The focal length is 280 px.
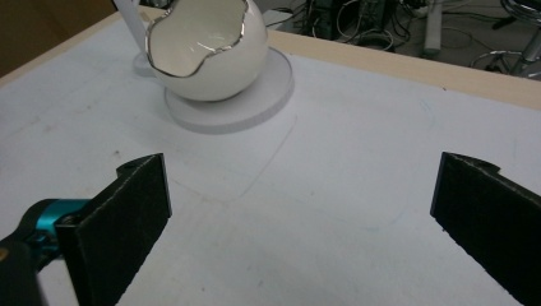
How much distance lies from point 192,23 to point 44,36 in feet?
5.18

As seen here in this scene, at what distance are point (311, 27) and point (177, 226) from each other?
1567 mm

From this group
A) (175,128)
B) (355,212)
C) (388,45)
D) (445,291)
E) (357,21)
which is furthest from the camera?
(357,21)

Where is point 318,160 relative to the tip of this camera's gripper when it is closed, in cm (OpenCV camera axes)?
(3.9, 0.1, 16.4)

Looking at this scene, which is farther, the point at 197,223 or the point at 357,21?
the point at 357,21

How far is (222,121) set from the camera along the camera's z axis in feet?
1.01

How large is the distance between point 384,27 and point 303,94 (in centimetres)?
157.9

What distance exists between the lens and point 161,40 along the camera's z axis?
1.053 ft

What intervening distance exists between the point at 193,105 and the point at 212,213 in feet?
0.47

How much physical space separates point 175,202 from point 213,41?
0.21 meters

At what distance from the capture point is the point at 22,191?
29.9 centimetres

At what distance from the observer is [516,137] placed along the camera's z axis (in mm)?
264

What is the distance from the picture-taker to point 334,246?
0.22m

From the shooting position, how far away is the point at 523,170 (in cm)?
24.2

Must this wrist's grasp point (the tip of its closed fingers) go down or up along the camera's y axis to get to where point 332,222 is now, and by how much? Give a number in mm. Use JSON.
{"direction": "down", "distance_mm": 53}

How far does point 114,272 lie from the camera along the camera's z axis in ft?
0.21

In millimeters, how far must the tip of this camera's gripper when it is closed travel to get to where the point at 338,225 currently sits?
140

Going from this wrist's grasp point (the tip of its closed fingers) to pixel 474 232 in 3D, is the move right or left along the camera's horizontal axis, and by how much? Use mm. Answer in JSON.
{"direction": "right", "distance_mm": 48}

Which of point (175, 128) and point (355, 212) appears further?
point (175, 128)

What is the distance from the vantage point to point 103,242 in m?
0.06

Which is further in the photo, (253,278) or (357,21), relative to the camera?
(357,21)

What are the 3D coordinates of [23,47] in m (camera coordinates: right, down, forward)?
(-1.240, -0.526, 1.386)

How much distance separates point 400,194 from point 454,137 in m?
0.09

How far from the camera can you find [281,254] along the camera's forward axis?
0.22 meters

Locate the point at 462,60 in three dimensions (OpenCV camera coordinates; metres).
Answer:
(0.941, -0.450, 1.346)

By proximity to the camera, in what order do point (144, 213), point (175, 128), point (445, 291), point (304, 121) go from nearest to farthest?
point (144, 213), point (445, 291), point (304, 121), point (175, 128)

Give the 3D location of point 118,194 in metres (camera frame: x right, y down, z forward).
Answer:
(-0.036, 0.010, 0.066)
